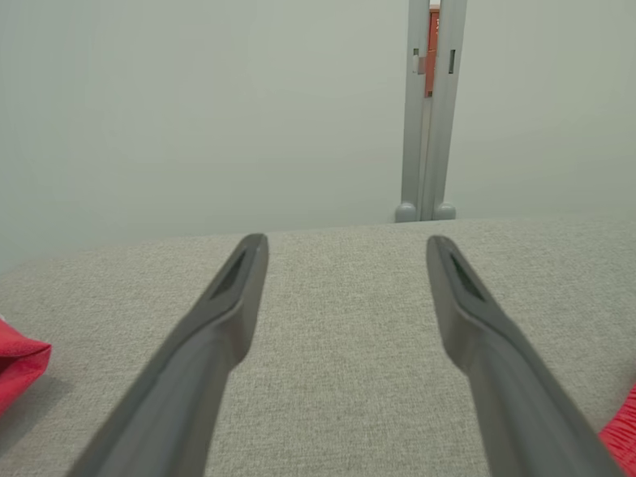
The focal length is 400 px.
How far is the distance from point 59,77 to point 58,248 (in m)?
0.32

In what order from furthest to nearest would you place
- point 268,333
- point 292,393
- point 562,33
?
point 562,33 → point 268,333 → point 292,393

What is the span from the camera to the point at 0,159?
0.66 m

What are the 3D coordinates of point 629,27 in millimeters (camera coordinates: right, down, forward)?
(473, -322, 559)

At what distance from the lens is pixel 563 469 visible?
53 mm

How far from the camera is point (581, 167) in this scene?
67.7 centimetres

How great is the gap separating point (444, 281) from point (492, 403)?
0.03 m

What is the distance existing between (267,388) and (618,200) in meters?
0.78

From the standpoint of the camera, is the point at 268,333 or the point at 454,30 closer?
the point at 268,333

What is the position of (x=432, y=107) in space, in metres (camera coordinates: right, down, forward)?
(0.186, -0.213, 0.629)

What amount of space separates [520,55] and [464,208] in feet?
0.87

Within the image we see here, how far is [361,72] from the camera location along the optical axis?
23.87 inches

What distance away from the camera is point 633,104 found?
619 millimetres

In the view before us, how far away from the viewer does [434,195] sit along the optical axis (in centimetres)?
70.9

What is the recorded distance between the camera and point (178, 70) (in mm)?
600

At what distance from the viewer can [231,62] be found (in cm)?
59.5

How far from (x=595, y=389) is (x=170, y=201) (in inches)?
26.11

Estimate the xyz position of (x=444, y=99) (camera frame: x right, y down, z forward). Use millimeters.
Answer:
(203, -224, 621)

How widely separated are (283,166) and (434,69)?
289 mm

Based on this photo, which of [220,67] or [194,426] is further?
[220,67]

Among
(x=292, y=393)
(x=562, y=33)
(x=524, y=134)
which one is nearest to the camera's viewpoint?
(x=292, y=393)

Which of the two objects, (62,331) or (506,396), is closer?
(506,396)

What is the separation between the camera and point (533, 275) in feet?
1.00
